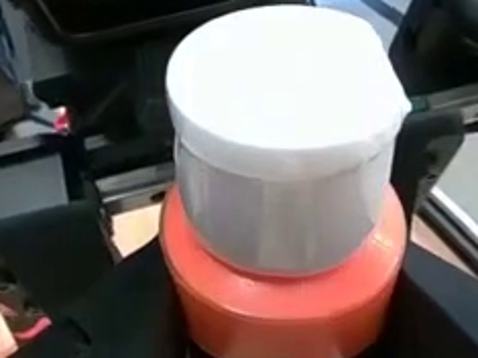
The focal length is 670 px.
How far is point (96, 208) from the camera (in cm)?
12.3
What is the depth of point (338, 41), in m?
0.078
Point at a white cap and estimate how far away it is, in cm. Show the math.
Location: (285, 96)
Edges: (167, 93), (403, 93)
Apparent size = 403 - 167 = 236 px
True size ~ 2.6 cm
Distance from the camera = focal length * true size / apparent size = 670 * 2.6 / 236 = 7.4 cm
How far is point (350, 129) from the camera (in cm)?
6.7
